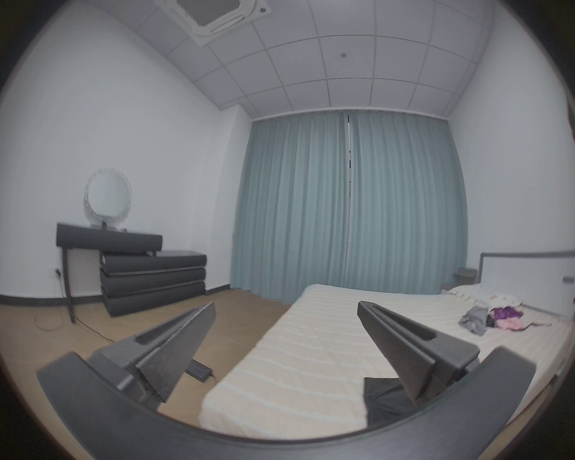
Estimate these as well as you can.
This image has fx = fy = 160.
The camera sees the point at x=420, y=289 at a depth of 145.5 centimetres.
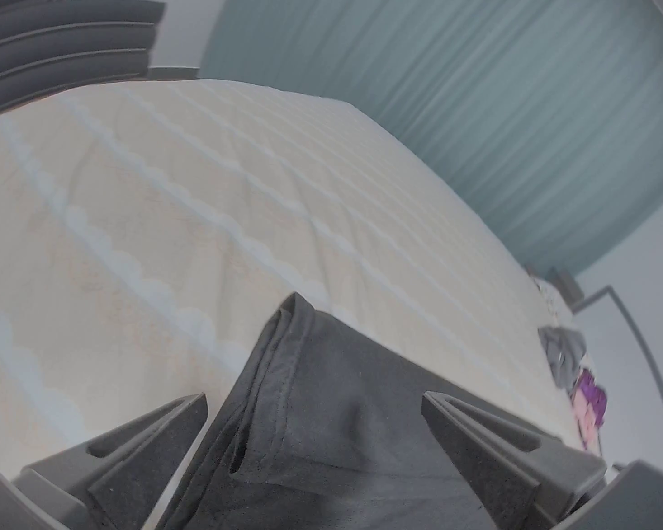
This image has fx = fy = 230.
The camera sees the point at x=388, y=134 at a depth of 104.7 centimetres.
